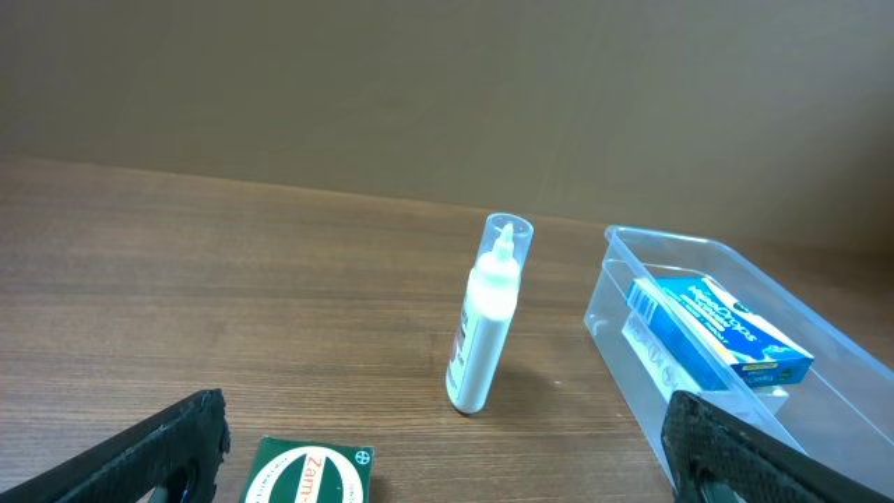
The arm's lateral step to align the jaws with the blue box at (761, 355) is 21.8cm to the right.
Relative to where the gripper currently aims, the green pack lies 7.1cm to the left and 12.8cm down.
The container at (827, 414) sits 35.1cm from the gripper's fingertips.
From the hand's current position, the white bottle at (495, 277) is to the right.
